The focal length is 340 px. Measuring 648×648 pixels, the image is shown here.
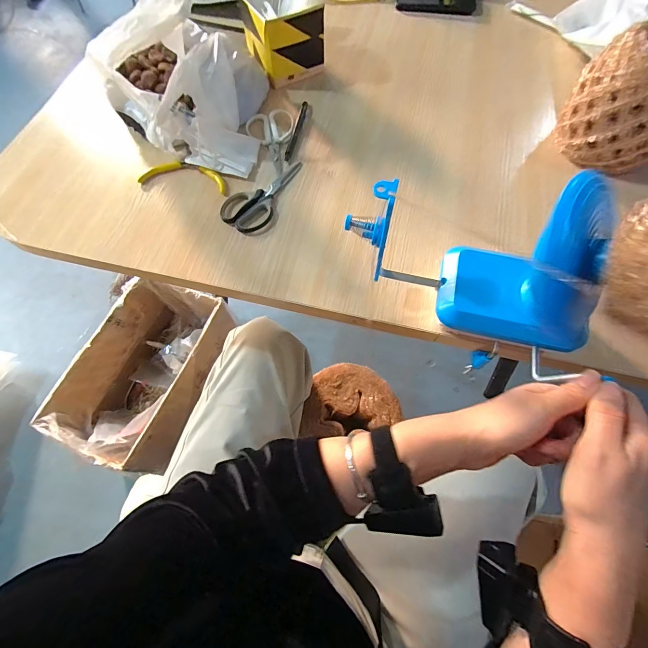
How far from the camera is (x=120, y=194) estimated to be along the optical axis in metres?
0.50

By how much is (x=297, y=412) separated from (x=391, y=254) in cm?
38.7

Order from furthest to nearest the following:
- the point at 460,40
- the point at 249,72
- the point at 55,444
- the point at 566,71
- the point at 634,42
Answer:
the point at 55,444
the point at 460,40
the point at 566,71
the point at 249,72
the point at 634,42

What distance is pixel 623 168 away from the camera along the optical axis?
47.7 centimetres

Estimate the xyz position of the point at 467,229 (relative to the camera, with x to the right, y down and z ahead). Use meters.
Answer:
(0.195, -0.128, 0.463)

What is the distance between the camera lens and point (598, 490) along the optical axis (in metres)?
0.24

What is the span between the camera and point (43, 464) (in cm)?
101.2

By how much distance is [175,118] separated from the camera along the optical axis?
19.33 inches

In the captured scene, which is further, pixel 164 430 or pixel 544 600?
pixel 164 430

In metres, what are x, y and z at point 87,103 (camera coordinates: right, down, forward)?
(-0.407, -0.380, 0.586)

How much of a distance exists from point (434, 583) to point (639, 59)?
0.68 metres

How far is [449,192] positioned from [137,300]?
32.27 inches

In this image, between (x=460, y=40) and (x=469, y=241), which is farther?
(x=460, y=40)

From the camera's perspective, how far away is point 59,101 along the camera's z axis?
589 mm

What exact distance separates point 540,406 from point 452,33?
2.481 ft

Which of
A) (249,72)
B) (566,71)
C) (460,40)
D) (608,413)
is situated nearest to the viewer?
(608,413)

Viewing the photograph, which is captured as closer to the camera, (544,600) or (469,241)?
(544,600)

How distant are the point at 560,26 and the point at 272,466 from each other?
2.988 ft

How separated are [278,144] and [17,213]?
0.39 m

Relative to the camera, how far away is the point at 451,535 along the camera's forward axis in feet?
1.50

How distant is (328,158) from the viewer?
52.5cm

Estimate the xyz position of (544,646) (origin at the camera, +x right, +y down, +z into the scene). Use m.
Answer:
(0.162, 0.237, 0.250)

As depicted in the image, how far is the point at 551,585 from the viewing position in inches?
10.38
